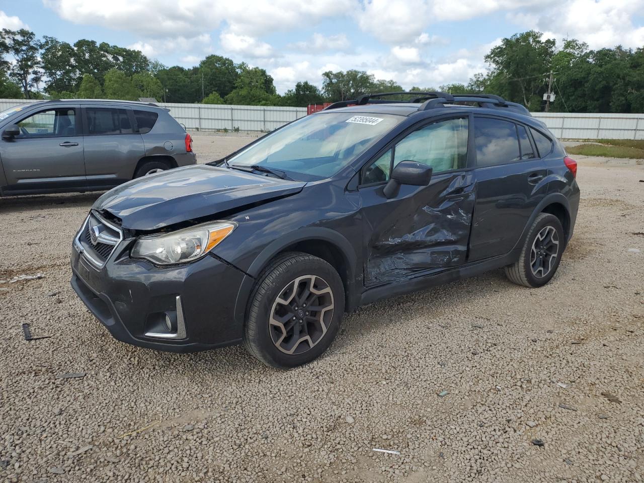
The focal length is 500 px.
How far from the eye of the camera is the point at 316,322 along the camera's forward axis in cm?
321

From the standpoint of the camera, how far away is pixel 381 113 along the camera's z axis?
12.8 feet

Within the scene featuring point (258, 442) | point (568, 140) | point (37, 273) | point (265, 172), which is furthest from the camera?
point (568, 140)

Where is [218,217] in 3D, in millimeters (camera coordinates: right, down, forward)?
(-590, -136, 2834)

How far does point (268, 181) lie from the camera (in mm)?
3338

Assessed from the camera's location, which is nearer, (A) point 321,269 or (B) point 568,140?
(A) point 321,269

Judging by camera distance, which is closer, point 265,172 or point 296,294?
point 296,294

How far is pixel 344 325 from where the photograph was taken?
12.8 ft

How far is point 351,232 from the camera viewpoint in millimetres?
3270

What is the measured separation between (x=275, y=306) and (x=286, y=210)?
58 cm

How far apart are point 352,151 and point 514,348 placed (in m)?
1.84

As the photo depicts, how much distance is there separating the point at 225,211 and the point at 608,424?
2.43 m

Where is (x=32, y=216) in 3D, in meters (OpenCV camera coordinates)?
(-4.37, -0.38, 7.51)

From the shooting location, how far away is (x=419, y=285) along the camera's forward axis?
3.78 m

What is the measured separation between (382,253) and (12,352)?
8.43ft

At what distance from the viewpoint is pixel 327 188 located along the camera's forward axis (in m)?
3.23

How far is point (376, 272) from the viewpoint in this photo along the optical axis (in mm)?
3486

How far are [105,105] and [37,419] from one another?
6858 millimetres

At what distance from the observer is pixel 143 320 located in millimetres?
2762

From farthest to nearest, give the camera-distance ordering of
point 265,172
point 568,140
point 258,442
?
1. point 568,140
2. point 265,172
3. point 258,442

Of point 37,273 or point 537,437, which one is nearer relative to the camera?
point 537,437

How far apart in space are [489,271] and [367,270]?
92.8 inches

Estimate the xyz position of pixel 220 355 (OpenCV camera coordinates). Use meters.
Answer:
(-0.69, 0.78, 3.37)
